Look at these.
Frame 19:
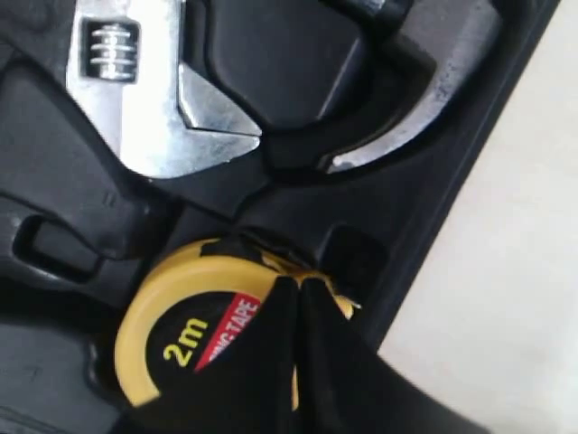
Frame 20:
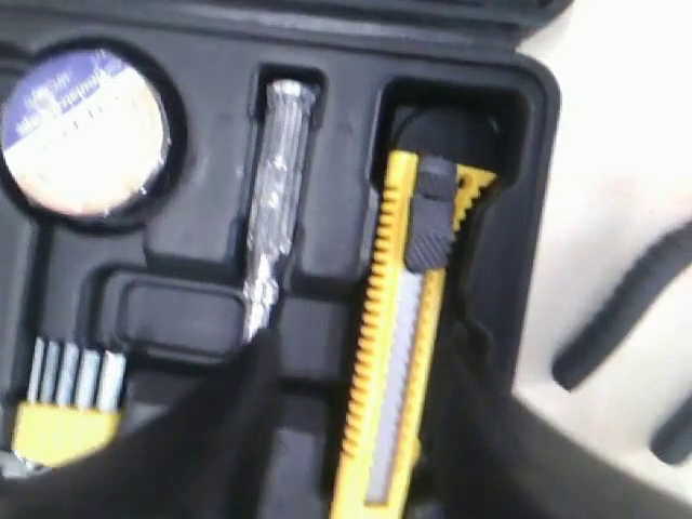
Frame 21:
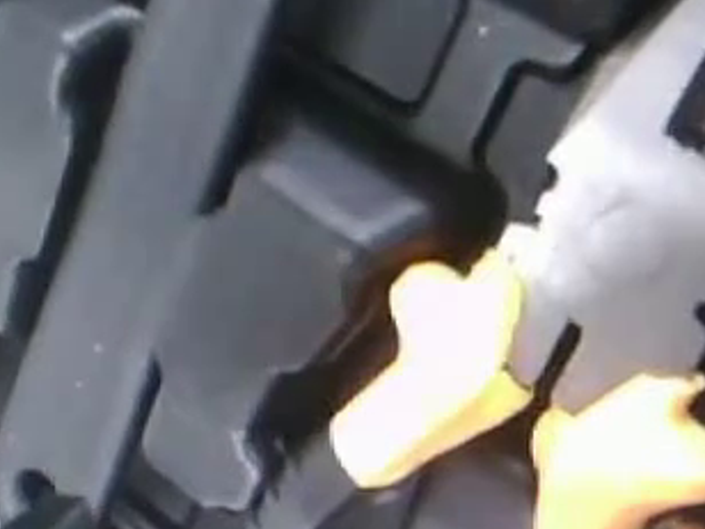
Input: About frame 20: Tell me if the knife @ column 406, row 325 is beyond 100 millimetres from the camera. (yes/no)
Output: Yes
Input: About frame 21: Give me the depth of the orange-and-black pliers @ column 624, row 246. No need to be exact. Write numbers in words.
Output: One hundred twenty-nine millimetres
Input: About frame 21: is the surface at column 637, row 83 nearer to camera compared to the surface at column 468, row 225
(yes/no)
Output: Yes
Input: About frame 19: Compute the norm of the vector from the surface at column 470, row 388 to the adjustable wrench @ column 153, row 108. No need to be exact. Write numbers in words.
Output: One hundred fifty-one millimetres
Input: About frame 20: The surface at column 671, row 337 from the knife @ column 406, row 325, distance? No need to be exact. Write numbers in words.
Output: Ninety-three millimetres
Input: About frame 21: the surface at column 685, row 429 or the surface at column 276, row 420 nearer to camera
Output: The surface at column 685, row 429
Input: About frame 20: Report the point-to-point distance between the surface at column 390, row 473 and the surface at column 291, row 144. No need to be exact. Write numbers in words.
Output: One hundred ten millimetres
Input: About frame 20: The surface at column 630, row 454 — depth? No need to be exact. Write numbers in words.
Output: One hundred eighty-seven millimetres
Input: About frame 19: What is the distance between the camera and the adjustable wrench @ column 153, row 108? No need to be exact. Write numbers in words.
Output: One hundred nineteen millimetres
